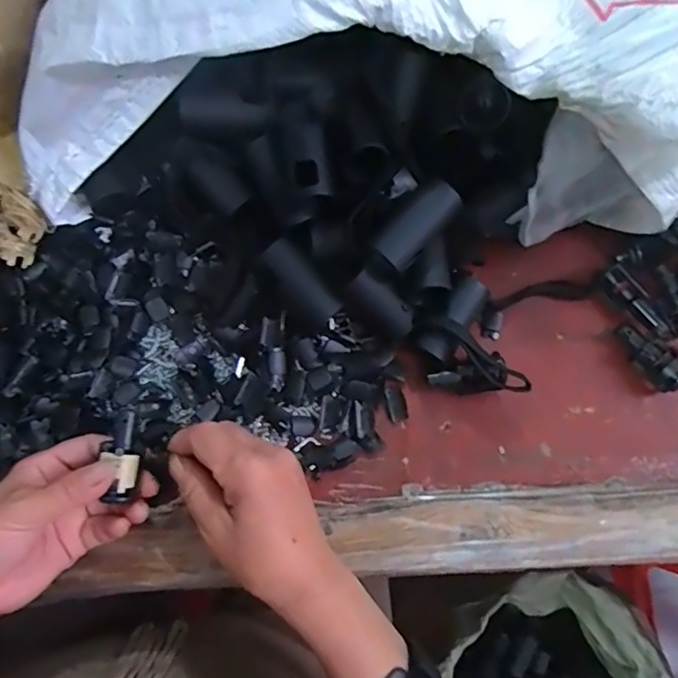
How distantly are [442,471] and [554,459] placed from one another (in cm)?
7.8

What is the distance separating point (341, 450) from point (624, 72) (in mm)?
282

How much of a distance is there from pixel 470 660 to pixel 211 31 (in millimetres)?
844

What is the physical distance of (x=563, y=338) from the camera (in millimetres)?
397

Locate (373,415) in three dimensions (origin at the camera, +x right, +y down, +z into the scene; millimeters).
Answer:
(24, 53, 380)

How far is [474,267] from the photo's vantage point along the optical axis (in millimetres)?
395

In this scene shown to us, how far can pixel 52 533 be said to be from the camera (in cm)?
32.4

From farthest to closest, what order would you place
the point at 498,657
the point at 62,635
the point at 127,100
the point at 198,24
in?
the point at 498,657
the point at 62,635
the point at 127,100
the point at 198,24

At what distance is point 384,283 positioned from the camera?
13.91 inches

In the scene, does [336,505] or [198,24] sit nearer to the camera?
[198,24]

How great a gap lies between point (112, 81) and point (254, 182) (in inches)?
3.92

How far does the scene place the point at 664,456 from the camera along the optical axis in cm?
37.3

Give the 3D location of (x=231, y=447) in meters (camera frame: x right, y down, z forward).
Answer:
(-0.058, 0.059, 0.293)

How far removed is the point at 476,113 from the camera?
354 millimetres

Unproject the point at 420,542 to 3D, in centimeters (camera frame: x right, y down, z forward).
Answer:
(5.2, 13.1, 35.0)

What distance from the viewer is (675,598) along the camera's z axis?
37.70 inches

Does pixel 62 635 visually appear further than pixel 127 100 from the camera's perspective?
Yes

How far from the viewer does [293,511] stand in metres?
0.290

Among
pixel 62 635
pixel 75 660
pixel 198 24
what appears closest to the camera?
pixel 198 24

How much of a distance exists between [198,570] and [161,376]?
13.1 cm

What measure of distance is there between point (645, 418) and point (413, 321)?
0.178 meters

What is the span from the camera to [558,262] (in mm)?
406

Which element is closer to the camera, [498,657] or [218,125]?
[218,125]
